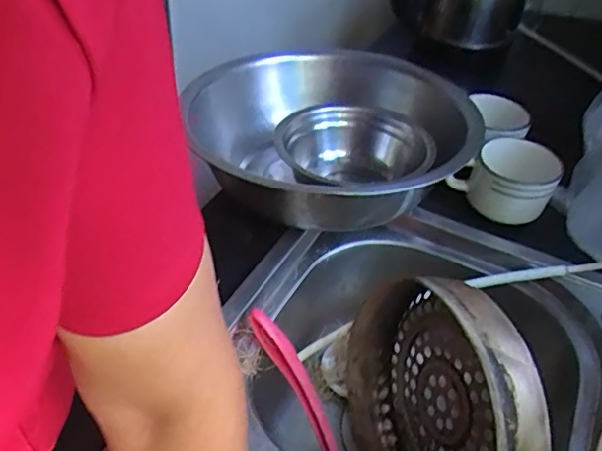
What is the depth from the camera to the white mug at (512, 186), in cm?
58.9
